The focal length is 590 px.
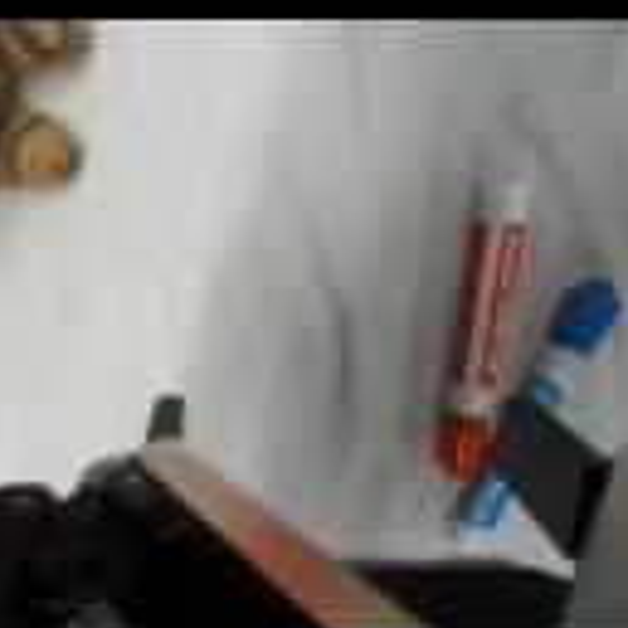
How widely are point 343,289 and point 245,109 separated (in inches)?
3.28

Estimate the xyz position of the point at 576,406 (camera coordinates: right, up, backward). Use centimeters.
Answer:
(10.8, -3.9, -26.4)

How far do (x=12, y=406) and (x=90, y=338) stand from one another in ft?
0.169

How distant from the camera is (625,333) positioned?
260mm

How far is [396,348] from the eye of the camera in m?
0.257

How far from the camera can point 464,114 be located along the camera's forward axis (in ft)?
0.795

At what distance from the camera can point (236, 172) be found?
242mm

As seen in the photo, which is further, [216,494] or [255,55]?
[255,55]

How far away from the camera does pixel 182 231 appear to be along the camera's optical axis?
24.5 cm

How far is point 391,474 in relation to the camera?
267 millimetres

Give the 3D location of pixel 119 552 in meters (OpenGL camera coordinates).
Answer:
(-0.033, -0.041, -0.096)

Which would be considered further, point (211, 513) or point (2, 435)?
point (2, 435)

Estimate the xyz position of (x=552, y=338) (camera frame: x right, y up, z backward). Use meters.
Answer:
(0.094, -0.010, -0.252)

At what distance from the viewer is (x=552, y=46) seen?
239 millimetres

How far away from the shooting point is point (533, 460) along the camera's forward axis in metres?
0.139

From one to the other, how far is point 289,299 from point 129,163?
8.8 centimetres

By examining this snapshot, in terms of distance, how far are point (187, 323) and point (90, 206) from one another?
0.065 metres

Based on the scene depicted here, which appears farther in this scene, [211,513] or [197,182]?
[197,182]

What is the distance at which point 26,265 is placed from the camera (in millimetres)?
244

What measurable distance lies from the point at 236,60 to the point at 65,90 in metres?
0.071

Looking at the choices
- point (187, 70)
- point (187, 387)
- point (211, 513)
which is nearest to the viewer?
point (211, 513)

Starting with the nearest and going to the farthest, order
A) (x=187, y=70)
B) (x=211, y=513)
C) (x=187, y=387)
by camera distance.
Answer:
(x=211, y=513) → (x=187, y=70) → (x=187, y=387)

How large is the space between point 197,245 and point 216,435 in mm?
86
